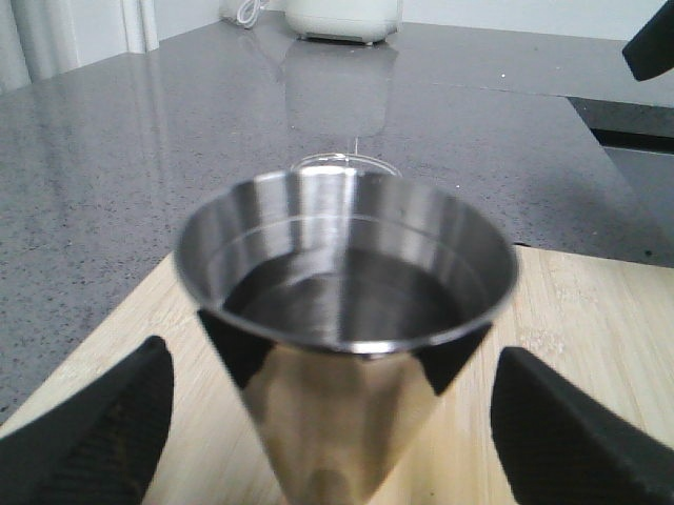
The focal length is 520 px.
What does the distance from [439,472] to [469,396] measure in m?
0.037

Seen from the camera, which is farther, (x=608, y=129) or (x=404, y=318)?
(x=608, y=129)

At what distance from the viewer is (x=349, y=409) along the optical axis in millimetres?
98

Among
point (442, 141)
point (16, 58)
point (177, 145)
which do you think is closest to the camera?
point (177, 145)

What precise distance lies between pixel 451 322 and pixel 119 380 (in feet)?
0.253

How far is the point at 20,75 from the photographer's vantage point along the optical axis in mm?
590

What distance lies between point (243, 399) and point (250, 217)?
4.6 centimetres

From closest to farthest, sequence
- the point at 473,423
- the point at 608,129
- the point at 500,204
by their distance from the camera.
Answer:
the point at 473,423
the point at 500,204
the point at 608,129

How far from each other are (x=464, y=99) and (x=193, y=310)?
52.0cm

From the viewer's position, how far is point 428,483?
0.165 m

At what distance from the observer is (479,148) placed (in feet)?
1.637

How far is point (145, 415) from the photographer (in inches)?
3.70

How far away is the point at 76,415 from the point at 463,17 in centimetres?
129.0

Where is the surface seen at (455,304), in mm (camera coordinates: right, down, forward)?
(30, 18, 131)

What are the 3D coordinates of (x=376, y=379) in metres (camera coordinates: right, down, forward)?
(0.007, 0.026, 0.092)

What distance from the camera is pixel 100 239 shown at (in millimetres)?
315

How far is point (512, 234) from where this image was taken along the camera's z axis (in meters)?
0.353

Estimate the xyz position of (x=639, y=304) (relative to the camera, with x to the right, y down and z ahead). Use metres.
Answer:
(0.148, 0.036, 0.257)

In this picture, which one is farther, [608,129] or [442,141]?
[608,129]

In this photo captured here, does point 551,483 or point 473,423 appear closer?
point 551,483

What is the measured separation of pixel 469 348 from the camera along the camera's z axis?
107mm

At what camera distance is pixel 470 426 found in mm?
185

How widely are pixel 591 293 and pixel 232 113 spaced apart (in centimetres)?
40.5
